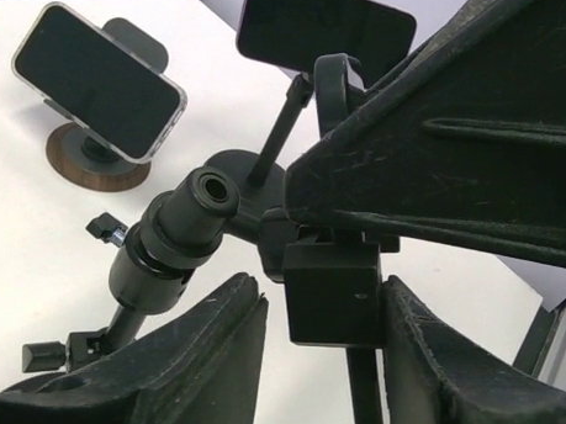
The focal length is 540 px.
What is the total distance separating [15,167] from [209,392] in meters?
0.458

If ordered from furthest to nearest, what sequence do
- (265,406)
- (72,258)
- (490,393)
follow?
(72,258), (265,406), (490,393)

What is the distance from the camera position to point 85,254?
45.3 cm

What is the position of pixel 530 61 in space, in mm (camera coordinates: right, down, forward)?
(47, -29, 98)

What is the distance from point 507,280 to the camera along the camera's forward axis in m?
0.673

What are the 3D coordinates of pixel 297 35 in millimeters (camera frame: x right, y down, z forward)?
(13, -141, 432)

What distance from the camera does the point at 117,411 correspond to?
5.7cm

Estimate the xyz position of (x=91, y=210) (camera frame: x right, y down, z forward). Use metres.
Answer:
(-0.166, -0.001, 0.487)

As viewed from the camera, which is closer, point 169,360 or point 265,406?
point 169,360

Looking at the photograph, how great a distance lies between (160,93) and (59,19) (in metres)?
0.108

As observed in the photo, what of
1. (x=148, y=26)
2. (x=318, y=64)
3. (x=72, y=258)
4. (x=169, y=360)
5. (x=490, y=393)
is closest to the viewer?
(x=490, y=393)

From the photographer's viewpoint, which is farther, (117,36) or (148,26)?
(148,26)

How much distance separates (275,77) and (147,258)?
0.642 metres

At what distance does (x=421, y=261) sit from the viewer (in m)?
0.626

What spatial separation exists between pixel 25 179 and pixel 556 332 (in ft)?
2.021

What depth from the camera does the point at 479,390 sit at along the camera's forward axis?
6.8 cm

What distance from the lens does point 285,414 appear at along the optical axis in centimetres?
42.0

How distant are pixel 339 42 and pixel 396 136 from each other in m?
0.350

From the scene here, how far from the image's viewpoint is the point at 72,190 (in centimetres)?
49.3

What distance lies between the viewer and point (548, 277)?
69.9 cm

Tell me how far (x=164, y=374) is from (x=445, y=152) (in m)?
0.070

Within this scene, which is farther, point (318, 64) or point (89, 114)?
point (89, 114)

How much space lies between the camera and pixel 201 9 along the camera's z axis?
83.9cm
